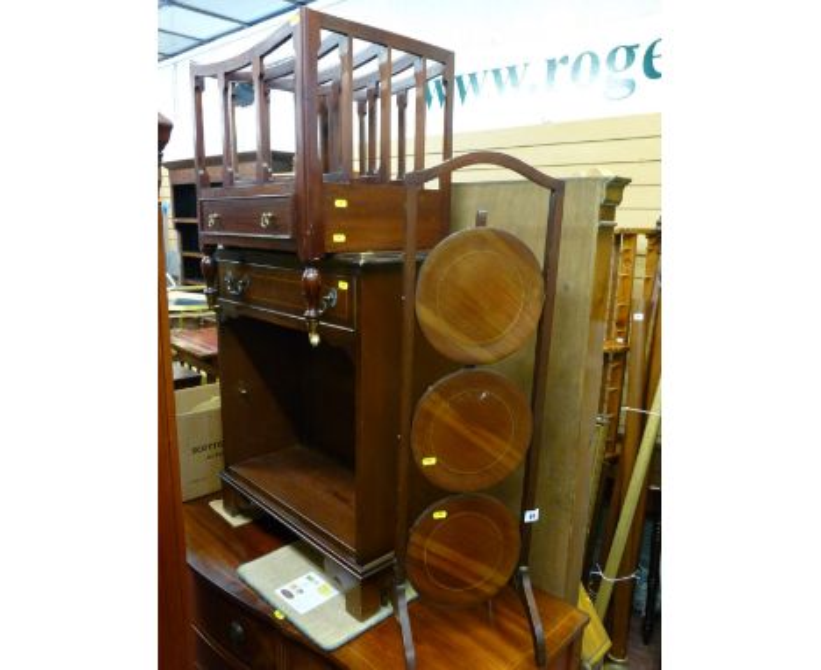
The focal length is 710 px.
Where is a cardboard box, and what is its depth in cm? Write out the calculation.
Position in the image: (199, 441)
Endpoints: (199, 386), (199, 497)
Span in pixels = 497 − 386 = 111 px
Actual span ≈ 29.0 cm
Distance from the camera = focal length × actual span ÷ span in pixels = 710 × 29.0 ÷ 111 = 185.5 cm
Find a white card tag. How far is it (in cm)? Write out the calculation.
Position in the image: (307, 591)
Endpoints: (279, 595), (334, 588)
Span in pixels = √((334 − 279)² + (595 − 588)²) = 55 px
Actual span ≈ 11.3 cm
Distance from the camera = focal length × actual span ÷ span in pixels = 710 × 11.3 ÷ 55 = 145.9 cm
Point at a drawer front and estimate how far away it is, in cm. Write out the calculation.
Position in the image: (286, 292)
Endpoints: (220, 279), (353, 304)
Span in pixels = √((353 − 220)² + (304 − 279)²) = 135 px
Actual span ≈ 27.3 cm
Distance from the camera = focal length × actual span ÷ span in pixels = 710 × 27.3 ÷ 135 = 143.6 cm
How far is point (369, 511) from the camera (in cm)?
132.0
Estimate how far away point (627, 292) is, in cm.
185.5
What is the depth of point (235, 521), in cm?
173.0
